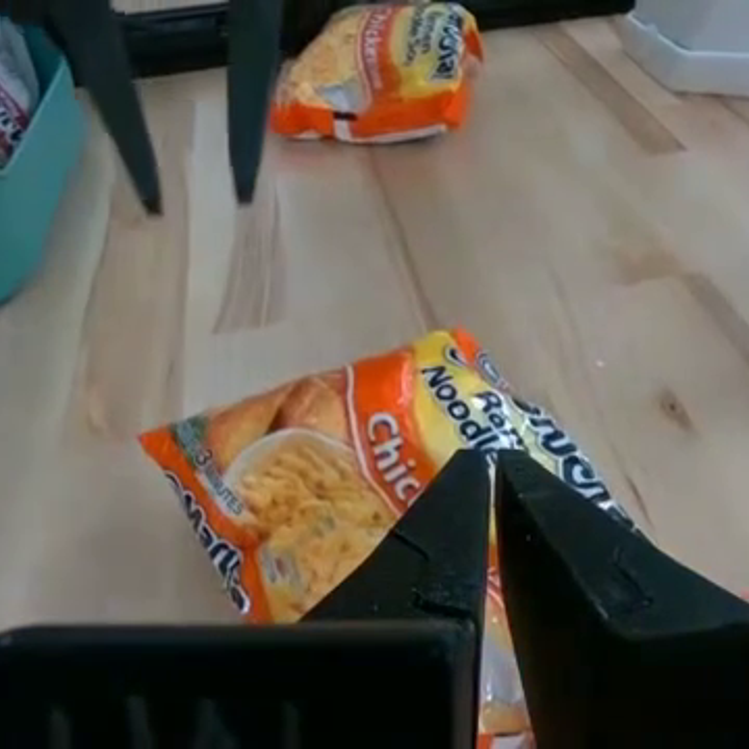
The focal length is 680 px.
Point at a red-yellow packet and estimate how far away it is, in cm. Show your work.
Location: (300, 467)
Opposite edges: (194, 526), (551, 420)
Apparent size = sqrt((551 - 194)^2 + (526 - 420)^2) = 372 px
Physical size ≈ 10.1 cm
Depth = focal length * physical size / apparent size = 680 * 10.1 / 372 = 18.5 cm
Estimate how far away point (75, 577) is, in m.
0.20
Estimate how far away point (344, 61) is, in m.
0.39
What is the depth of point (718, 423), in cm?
23.3
